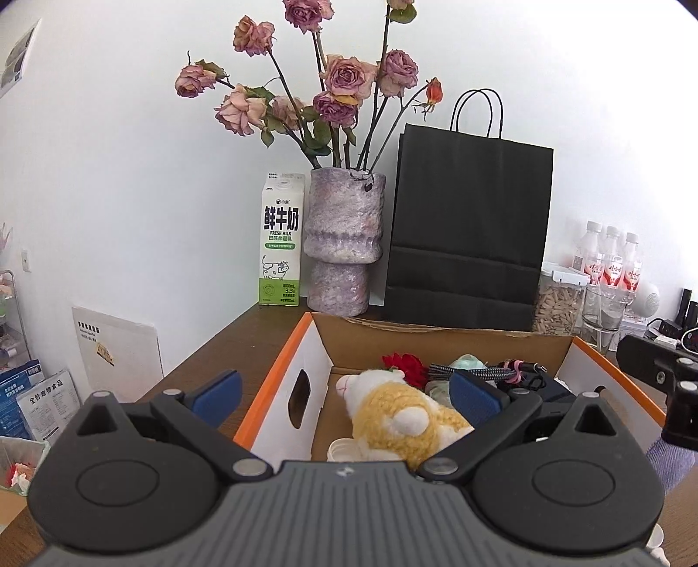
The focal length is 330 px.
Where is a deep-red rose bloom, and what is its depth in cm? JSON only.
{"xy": [410, 365], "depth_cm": 31.5}
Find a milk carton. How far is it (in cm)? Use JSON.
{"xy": [282, 193], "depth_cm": 53.2}
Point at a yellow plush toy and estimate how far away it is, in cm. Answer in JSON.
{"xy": [398, 424], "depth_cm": 19.5}
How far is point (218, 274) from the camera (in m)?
0.698
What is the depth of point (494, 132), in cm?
52.6
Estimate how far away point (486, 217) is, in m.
0.478
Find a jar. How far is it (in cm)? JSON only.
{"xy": [561, 288], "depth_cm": 48.1}
